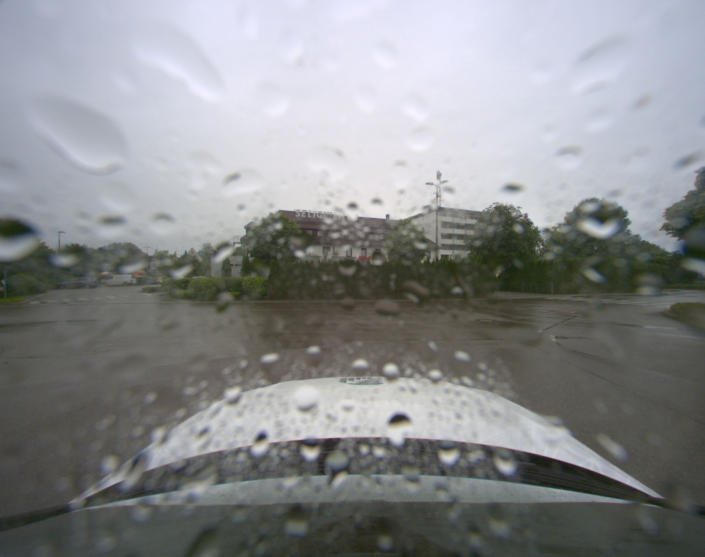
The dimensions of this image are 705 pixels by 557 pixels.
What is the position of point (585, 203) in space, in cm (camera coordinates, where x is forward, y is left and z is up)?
(3261, -2814, 895)

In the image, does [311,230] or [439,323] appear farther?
[311,230]

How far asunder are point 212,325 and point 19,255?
25.1m

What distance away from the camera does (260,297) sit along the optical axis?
786 inches

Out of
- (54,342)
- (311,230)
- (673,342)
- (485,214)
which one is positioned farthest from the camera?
(311,230)

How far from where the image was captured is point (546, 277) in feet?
72.0

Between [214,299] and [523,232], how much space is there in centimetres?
2641

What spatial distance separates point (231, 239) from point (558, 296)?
41.8 m

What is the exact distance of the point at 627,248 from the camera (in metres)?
29.2

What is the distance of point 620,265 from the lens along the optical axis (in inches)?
965

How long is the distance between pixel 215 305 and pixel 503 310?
19.2 meters

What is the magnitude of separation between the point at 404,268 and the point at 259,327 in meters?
13.2

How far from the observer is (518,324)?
8871 mm

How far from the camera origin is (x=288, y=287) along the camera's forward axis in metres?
19.6

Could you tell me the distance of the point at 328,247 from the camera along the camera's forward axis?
42.3m

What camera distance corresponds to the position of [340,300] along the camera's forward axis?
63.0 ft

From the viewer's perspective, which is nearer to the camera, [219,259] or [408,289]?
[408,289]

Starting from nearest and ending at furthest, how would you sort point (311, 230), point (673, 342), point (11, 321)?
point (673, 342) < point (11, 321) < point (311, 230)

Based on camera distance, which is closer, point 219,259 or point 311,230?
point 219,259

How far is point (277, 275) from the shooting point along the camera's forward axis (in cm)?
1954

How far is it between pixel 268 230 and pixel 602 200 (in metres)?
39.0

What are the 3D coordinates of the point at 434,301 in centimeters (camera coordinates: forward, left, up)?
(1990, -584, -181)

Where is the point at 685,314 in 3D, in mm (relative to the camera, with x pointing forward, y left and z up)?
(9465, -11772, -1333)
